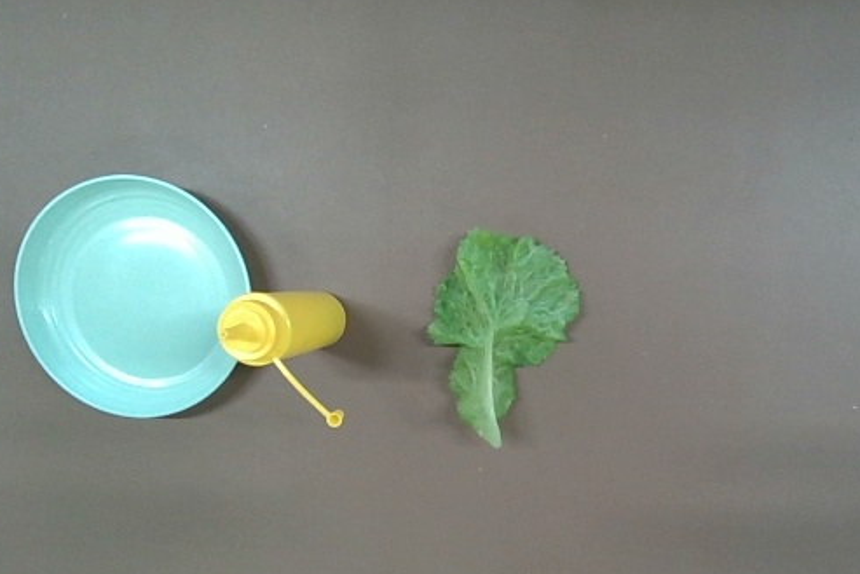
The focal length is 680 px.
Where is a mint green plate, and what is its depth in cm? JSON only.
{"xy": [122, 295], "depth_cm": 56.8}
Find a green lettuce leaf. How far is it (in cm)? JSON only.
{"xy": [501, 311], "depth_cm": 54.6}
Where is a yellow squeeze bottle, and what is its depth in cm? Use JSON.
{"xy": [286, 323], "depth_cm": 43.7}
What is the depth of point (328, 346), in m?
0.576
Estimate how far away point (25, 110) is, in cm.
55.6
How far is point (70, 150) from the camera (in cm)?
56.0
